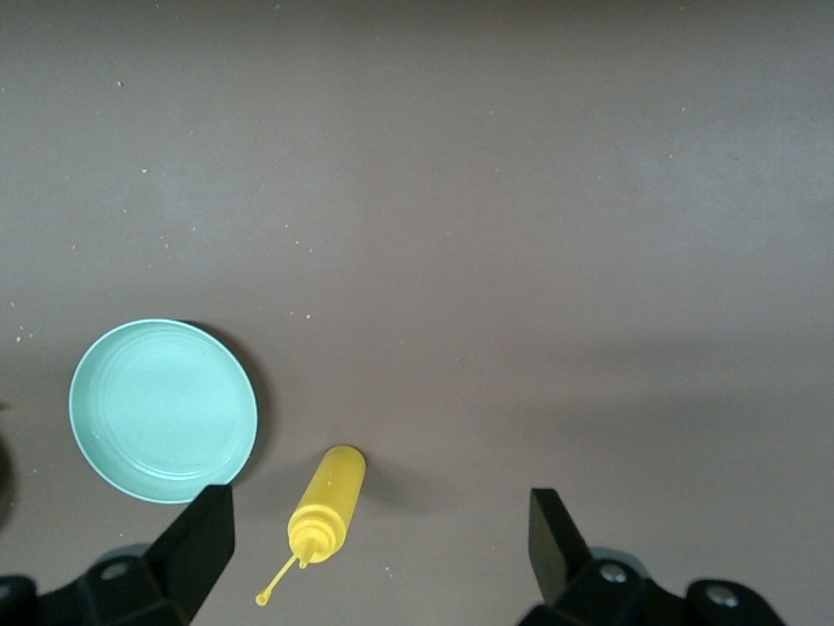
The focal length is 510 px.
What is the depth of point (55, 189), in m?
0.52
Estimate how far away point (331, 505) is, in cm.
42.2
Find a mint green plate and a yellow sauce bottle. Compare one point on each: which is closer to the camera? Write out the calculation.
Mint green plate: at (163, 410), depth ≈ 54.1 cm
Yellow sauce bottle: at (319, 522), depth ≈ 40.2 cm
Depths: 40.2 < 54.1
Answer: yellow sauce bottle
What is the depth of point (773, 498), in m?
0.54
